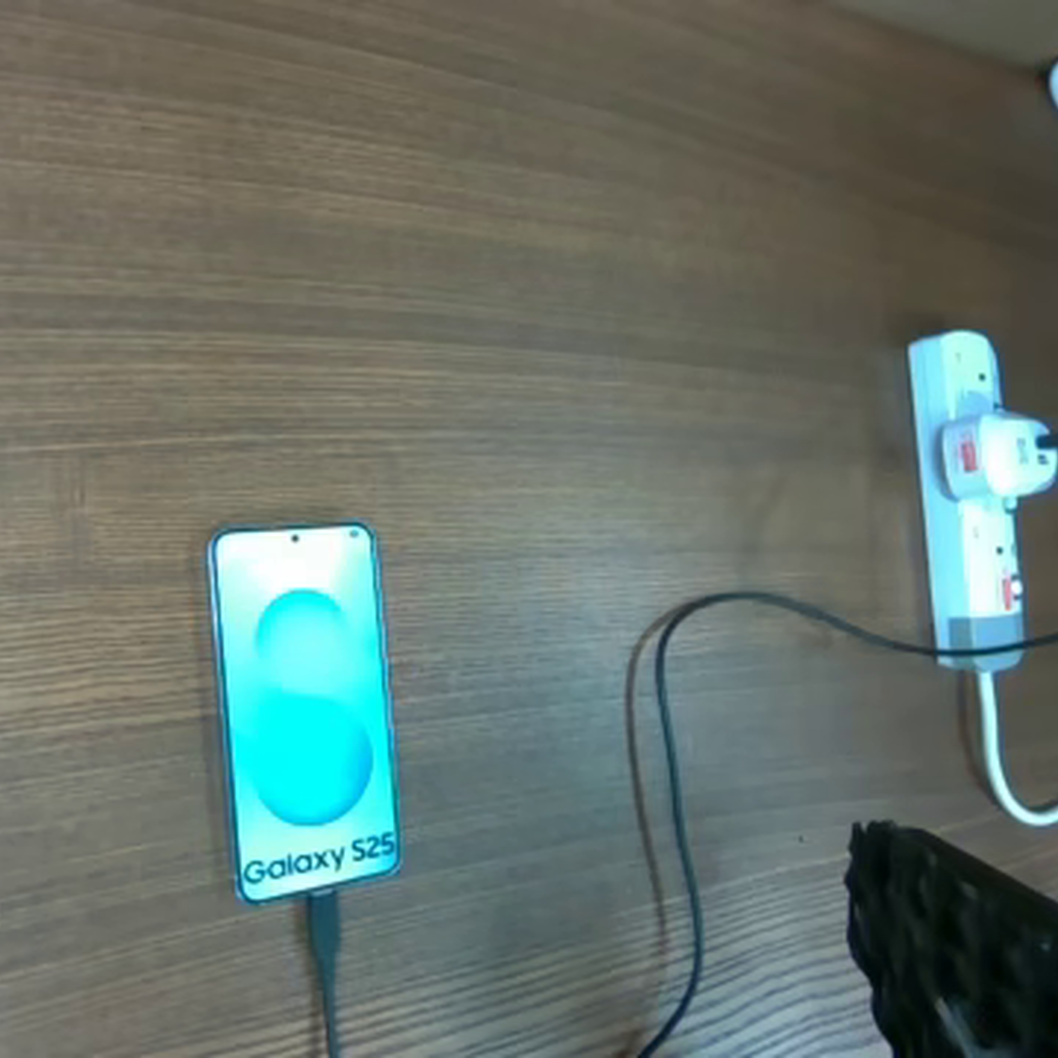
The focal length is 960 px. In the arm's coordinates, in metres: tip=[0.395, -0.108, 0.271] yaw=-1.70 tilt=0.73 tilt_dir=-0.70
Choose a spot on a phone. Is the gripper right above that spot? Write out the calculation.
Phone: at (295, 589)
Spot straight below the gripper: (76, 718)
Gap right in the picture ≈ 0.080 m
Gap up in the picture ≈ 0.051 m
Picture right, in the arm's axes = (cos(yaw), sin(yaw)) = (cos(-1.70), sin(-1.70)) = (-0.129, -0.992)
Picture up, in the arm's axes = (-sin(yaw), cos(yaw)) = (0.992, -0.129)
Move = gap right × picture right + gap up × picture up = 0.080 × (-0.129, -0.992) + 0.051 × (0.992, -0.129) = (0.040, -0.086) m
Goal = tip + move = (0.395, -0.108) + (0.040, -0.086) = (0.435, -0.194) m
Distance to move = √(0.040² + (-0.086)²) = 0.095 m
Lined up (within 0.02 m)? 0.095 ≥ 0.02, so no
